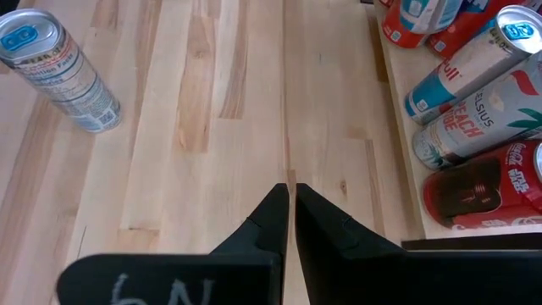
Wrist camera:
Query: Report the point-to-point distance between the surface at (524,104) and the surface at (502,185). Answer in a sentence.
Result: The real-world distance between the surface at (524,104) and the surface at (502,185) is approximately 2.5 in.
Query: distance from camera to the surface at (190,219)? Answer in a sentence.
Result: The distance between the lens and the surface at (190,219) is 12.2 in.
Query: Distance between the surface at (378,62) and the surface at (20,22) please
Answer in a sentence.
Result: The estimated distance from the surface at (20,22) to the surface at (378,62) is 16.8 in.
